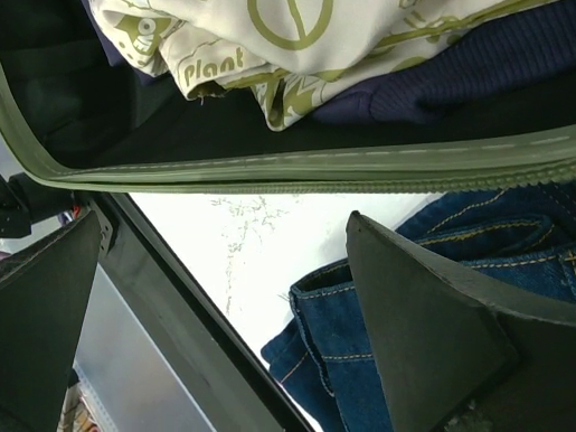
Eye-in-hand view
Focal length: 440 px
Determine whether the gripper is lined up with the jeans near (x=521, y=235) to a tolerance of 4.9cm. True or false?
False.
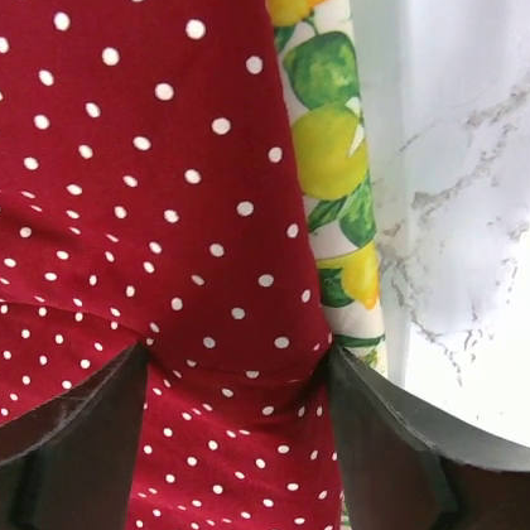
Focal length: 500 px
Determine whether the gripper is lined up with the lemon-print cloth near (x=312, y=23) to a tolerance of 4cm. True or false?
False.
